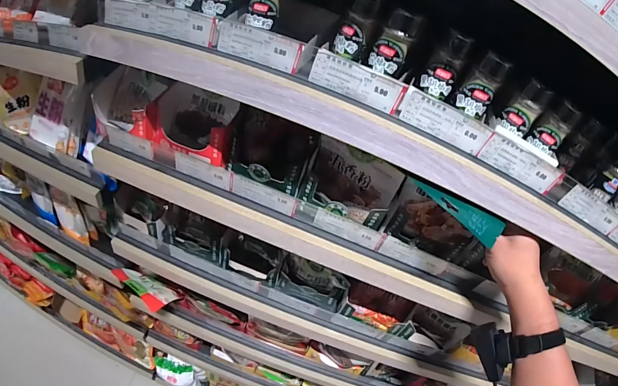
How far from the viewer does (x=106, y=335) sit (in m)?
1.151

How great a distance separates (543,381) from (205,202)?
0.487 meters

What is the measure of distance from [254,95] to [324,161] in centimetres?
15.7

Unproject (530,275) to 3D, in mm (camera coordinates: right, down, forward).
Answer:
(250, 88, 356)

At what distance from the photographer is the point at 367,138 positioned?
0.357 m

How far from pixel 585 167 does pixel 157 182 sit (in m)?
0.590

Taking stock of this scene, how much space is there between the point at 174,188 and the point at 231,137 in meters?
0.114

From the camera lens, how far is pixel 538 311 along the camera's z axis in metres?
0.339

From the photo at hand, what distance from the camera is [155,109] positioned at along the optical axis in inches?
19.77

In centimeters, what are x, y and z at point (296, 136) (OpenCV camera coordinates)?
(-1.9, -8.2, 53.9)

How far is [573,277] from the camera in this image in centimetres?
46.1

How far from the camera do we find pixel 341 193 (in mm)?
495

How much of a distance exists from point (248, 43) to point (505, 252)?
14.53 inches

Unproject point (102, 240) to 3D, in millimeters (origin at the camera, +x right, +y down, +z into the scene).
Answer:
(-524, 87, 815)

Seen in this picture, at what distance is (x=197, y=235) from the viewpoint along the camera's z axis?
2.223 feet

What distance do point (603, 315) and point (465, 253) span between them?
314mm

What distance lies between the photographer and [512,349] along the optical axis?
0.343m

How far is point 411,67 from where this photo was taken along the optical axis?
37.3cm
